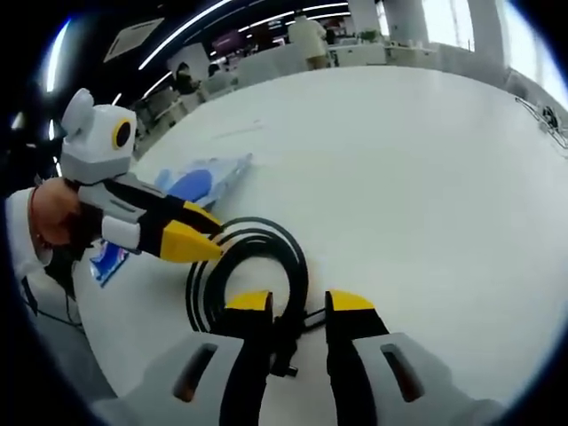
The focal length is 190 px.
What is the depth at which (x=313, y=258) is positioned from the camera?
147 mm

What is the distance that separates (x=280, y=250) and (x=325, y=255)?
36 millimetres

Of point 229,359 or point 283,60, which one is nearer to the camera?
point 229,359

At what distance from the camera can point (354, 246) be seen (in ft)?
0.472

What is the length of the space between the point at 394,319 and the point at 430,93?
49.9 centimetres

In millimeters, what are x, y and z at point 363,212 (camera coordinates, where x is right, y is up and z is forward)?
(63, -5, 162)

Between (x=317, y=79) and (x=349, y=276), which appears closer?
(x=349, y=276)

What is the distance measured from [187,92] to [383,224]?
12.869 ft

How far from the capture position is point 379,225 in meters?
0.148

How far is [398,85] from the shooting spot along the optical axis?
0.367m

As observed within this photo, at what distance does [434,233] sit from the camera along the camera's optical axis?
4.95 inches

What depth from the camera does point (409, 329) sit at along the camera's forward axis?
8.9 cm

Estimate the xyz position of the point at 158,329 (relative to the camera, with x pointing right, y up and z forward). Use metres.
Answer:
(-0.145, -0.131, 0.128)

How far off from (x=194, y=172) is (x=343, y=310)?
295 mm

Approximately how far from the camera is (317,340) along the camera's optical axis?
0.342 ft

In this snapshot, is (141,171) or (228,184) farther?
(141,171)

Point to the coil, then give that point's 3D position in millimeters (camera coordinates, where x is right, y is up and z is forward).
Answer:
(253,262), at (-36, -49, 160)

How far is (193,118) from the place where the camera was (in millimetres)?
729
